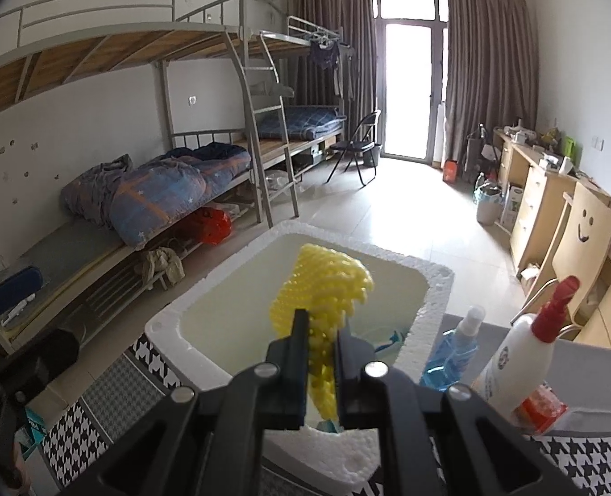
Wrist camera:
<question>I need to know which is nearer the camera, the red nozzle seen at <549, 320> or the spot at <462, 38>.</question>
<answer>red nozzle seen at <549, 320></answer>
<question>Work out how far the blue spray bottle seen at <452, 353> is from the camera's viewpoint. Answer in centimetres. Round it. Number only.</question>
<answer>22</answer>
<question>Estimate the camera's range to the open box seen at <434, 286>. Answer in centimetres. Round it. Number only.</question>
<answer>18</answer>
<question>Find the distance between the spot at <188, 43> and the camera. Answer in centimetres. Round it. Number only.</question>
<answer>136</answer>
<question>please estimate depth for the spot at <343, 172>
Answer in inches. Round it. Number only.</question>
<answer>118</answer>
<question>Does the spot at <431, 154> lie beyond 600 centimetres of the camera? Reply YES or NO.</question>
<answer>NO</answer>
